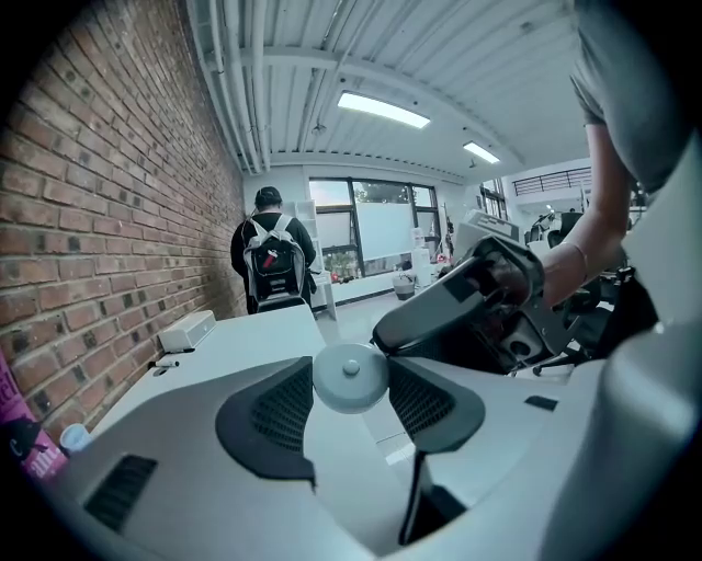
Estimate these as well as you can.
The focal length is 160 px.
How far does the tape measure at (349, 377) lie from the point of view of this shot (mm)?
101 mm
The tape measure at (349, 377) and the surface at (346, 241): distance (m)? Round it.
3.37 m
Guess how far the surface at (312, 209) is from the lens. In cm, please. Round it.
250 cm
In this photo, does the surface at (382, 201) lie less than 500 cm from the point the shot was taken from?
yes
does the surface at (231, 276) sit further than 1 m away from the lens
yes
